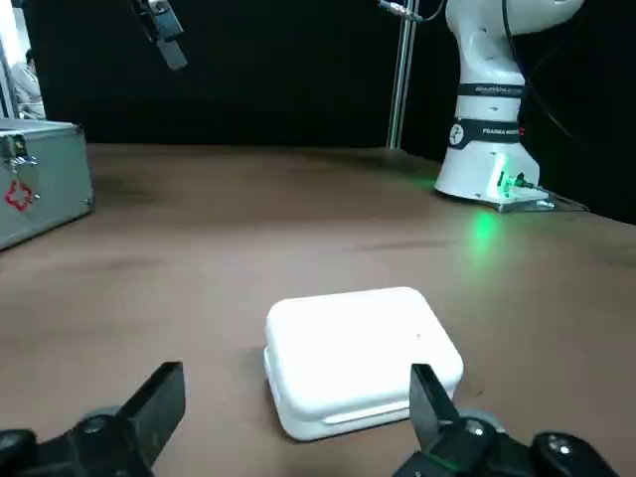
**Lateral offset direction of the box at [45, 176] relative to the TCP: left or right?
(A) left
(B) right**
A

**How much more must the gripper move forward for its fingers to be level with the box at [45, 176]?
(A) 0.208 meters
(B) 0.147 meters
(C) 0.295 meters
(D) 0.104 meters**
C

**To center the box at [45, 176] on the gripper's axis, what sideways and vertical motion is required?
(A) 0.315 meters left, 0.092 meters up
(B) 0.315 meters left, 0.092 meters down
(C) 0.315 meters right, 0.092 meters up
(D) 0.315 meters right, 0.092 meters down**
A

